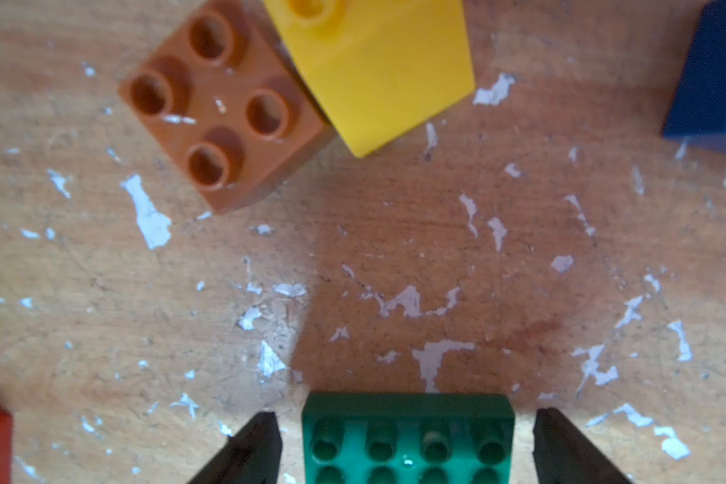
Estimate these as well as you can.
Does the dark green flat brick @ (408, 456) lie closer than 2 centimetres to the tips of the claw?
yep
